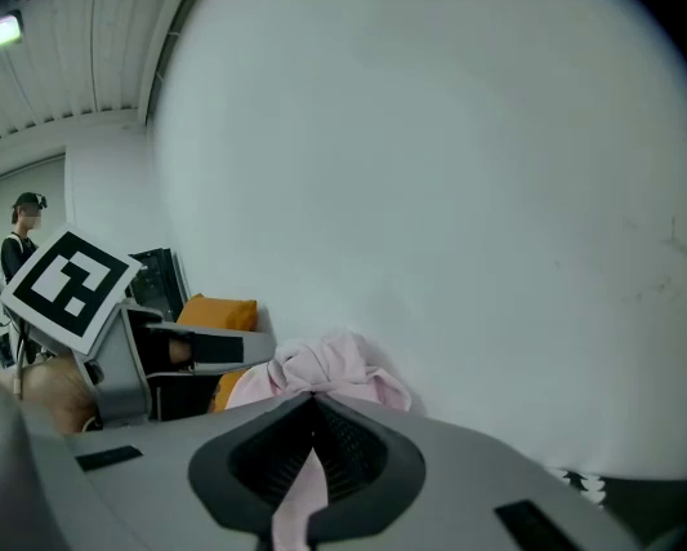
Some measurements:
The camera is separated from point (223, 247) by 551 millimetres.
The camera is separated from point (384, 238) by 245 millimetres.
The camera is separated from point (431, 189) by 199 millimetres.
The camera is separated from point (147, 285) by 987 millimetres.
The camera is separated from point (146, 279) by 979 millimetres.
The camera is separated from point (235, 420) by 62 millimetres.
